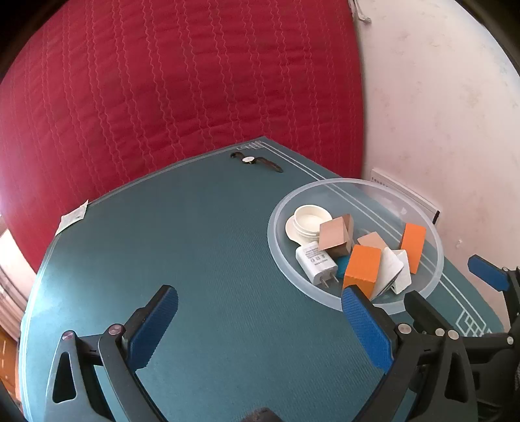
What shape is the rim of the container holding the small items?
Round
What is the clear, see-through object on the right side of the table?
A bowl
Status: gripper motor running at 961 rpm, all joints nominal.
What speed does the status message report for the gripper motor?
The gripper motor is running at 961 rpm.
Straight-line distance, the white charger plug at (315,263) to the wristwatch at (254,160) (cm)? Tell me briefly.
About 32.9 cm, straight-line.
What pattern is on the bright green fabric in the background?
The fabric is red, with a quilted pattern.
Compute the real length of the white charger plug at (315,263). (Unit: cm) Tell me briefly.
Somewhere around 4.7 cm.
